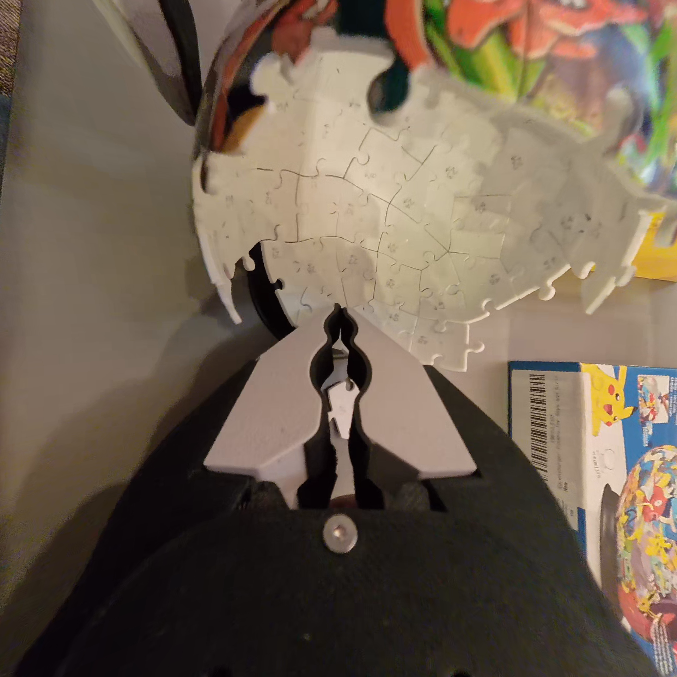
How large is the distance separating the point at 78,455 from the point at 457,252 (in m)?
0.181

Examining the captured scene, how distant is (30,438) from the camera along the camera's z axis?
11.1 cm

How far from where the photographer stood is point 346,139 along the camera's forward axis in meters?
0.103

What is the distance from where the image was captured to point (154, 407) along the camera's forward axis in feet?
0.418

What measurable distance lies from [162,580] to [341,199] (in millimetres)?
129

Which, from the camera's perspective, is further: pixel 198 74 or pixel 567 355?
pixel 567 355

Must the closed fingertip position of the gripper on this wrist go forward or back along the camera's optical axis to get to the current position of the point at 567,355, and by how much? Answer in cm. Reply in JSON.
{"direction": "forward", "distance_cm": 8.4}

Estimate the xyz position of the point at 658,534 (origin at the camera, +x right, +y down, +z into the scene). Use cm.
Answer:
(20.4, 12.5, 18.1)

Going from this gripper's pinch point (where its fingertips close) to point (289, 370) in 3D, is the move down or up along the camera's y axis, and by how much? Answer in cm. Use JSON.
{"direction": "down", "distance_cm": 2.5}

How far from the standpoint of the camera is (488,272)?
0.117 m

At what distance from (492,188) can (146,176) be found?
5.84 inches

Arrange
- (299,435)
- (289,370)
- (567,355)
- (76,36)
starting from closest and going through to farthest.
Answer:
(299,435) → (289,370) → (76,36) → (567,355)

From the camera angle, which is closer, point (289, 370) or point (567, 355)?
point (289, 370)

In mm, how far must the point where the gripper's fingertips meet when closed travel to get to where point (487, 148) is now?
90

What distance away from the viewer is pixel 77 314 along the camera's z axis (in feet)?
0.390

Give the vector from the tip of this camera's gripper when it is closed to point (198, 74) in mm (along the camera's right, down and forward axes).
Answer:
(-38, -56, -76)

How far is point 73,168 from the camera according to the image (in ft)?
0.397

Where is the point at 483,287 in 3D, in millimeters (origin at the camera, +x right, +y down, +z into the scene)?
(63, -22, 123)

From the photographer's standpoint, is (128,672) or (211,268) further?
(211,268)

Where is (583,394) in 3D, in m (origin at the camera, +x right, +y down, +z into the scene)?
(0.143, 0.033, 0.165)

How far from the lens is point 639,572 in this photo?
17.3 centimetres

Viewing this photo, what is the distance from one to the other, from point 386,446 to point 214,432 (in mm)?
43

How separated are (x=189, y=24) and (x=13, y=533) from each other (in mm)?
178

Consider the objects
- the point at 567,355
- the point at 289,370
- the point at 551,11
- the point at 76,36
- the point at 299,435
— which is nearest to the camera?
the point at 551,11

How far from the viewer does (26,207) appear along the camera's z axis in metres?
0.115

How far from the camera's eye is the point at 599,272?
3.11 inches

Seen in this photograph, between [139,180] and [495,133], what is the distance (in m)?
0.148
